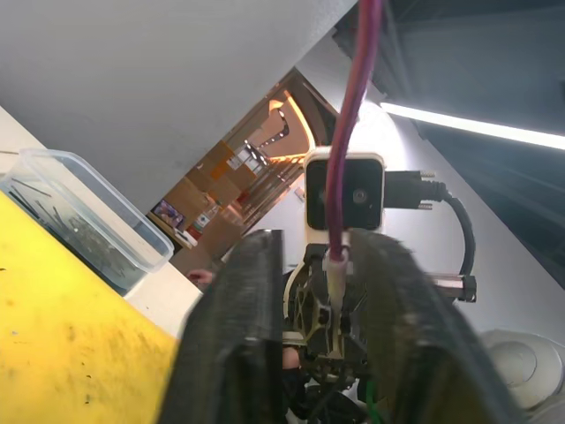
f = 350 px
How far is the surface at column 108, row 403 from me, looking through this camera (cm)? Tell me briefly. 22.9 centimetres or so.
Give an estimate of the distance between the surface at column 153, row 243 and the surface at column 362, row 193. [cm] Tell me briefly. Close to 34.7 centimetres.
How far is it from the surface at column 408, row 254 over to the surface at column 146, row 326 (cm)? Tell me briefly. Around 31.5 centimetres, point to point.
